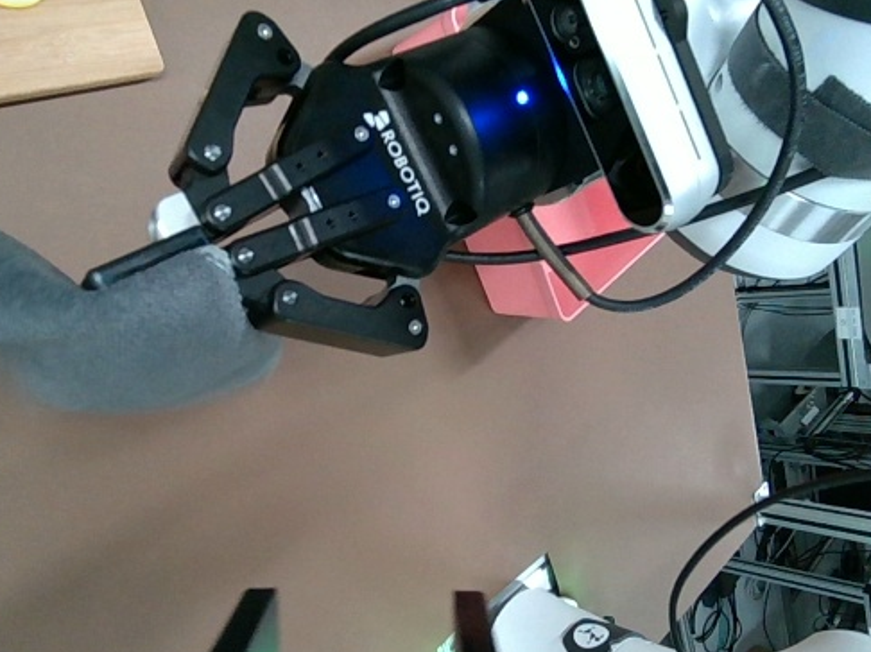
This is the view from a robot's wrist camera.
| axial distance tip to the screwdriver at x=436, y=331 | Not in frame. |
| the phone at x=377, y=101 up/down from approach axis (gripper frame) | Not in view. |
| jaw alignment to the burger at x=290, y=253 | Not in the image. |
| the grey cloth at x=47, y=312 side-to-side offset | 9.2 centimeters left. |
